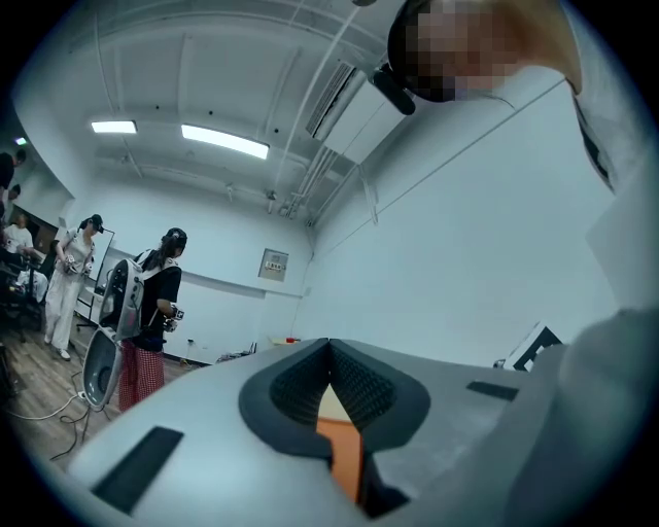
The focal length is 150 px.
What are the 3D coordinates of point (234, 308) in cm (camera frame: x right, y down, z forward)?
(-163.1, 77.8, 237.9)

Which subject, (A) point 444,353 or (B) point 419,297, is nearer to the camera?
(A) point 444,353

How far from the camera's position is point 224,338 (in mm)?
2187

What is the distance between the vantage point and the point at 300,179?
8.238 ft

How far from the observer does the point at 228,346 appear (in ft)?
7.13

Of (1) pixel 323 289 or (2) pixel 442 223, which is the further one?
(1) pixel 323 289

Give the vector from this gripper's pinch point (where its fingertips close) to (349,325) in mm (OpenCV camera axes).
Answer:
(196, 581, 1389)

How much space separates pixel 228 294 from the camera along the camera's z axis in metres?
2.38

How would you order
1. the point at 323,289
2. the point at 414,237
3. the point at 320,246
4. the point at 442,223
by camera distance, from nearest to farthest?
the point at 442,223 → the point at 414,237 → the point at 323,289 → the point at 320,246

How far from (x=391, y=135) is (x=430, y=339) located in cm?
222.5

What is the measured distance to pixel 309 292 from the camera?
2709 millimetres

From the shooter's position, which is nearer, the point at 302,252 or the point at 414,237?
the point at 414,237

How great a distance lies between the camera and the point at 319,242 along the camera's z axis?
291.5cm

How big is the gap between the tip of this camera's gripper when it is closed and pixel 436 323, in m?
0.96

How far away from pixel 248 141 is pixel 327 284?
2.11 metres

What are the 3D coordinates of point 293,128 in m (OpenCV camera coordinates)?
(-0.404, -1.550, 1.431)

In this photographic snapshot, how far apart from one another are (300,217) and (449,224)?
2.87 meters

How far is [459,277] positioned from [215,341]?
3213 mm

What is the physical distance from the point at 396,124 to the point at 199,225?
10.841ft

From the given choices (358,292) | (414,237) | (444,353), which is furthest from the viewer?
(358,292)

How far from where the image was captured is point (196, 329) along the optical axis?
6.555 ft

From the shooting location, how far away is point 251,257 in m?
2.63

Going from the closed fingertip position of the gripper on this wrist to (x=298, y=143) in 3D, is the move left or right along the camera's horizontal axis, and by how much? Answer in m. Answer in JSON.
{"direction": "left", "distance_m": 0.473}

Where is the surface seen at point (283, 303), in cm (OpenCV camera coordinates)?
(-82.0, 72.2, 268.9)

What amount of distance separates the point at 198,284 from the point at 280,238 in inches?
67.86

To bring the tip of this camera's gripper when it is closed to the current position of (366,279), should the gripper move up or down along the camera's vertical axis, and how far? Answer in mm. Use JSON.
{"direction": "down", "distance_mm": 105}

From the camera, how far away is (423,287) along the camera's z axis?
915 millimetres
